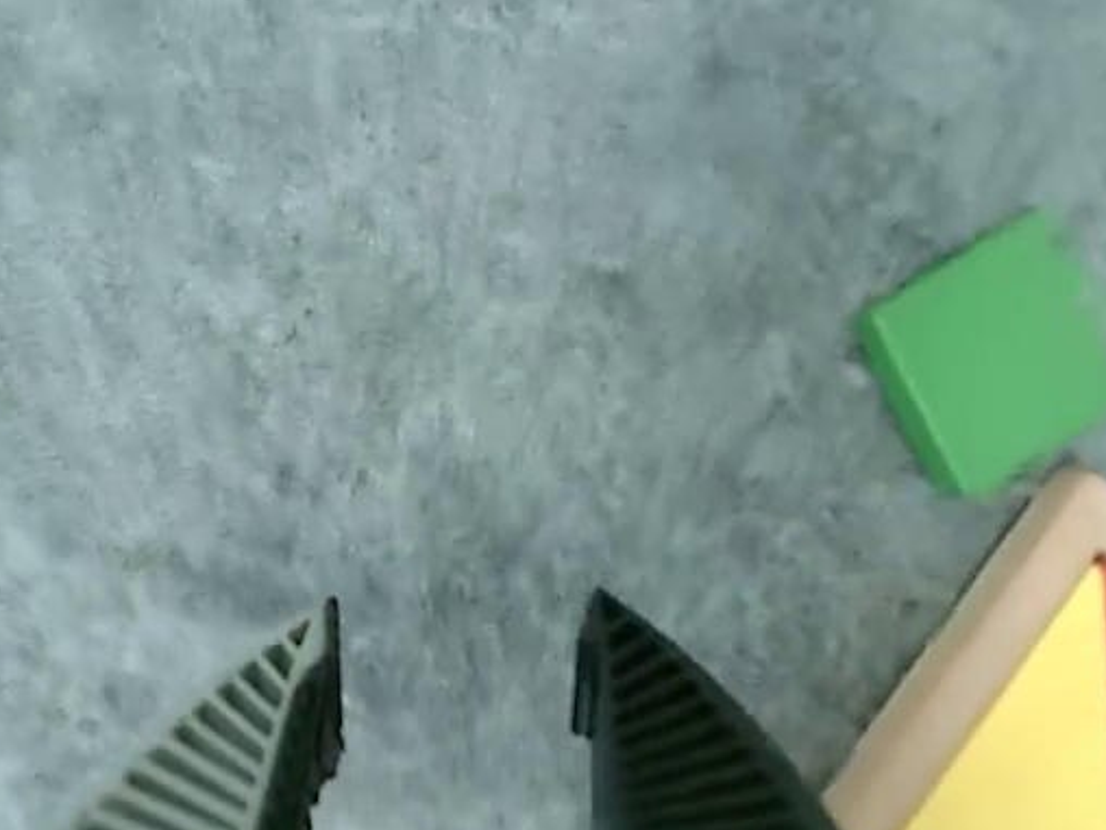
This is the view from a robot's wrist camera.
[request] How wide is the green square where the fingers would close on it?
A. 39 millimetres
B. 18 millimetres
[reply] A
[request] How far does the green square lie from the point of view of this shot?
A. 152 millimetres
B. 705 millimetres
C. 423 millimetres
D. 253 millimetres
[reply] A
